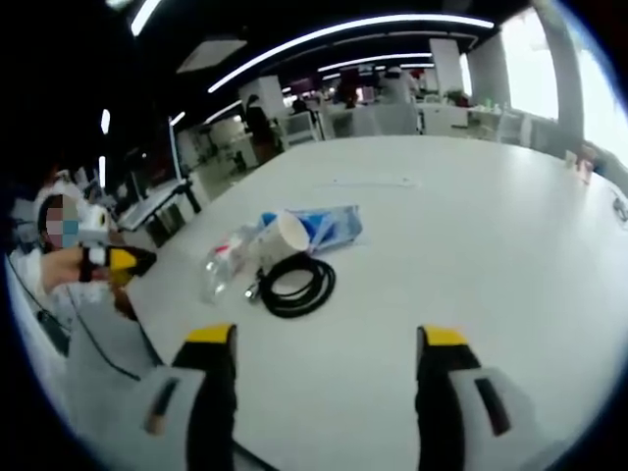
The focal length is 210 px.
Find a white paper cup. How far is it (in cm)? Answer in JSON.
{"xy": [285, 237], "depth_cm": 27.9}
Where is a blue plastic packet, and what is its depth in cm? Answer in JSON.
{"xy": [330, 226], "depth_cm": 36.6}
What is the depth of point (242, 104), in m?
4.740
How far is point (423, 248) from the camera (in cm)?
29.7
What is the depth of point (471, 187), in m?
0.398
